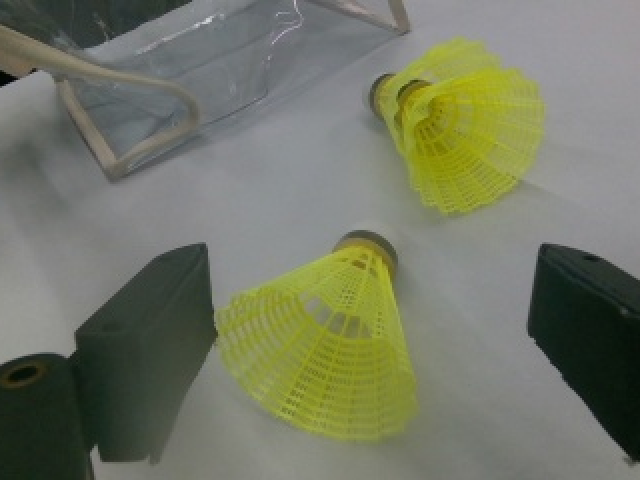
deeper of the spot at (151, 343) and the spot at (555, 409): the spot at (555, 409)
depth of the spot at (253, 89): 32.6 centimetres
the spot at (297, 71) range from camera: 32.9 centimetres
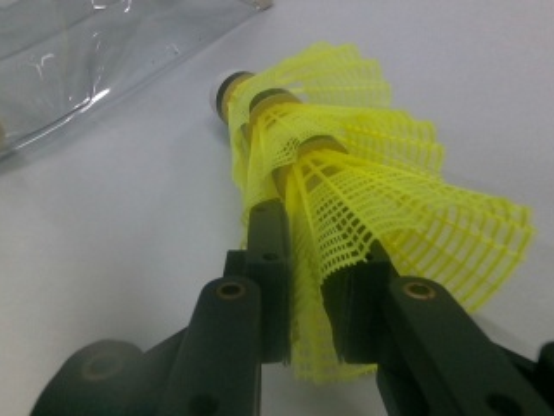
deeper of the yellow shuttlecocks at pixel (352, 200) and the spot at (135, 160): the spot at (135, 160)
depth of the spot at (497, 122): 16.5 centimetres
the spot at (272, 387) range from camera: 11.2 centimetres
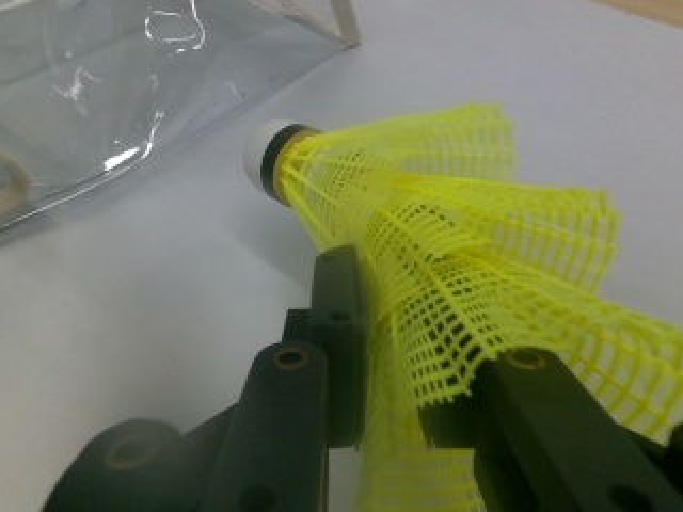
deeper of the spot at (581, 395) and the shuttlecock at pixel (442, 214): the shuttlecock at pixel (442, 214)
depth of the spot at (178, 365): 15.0 centimetres
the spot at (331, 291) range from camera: 8.5 centimetres
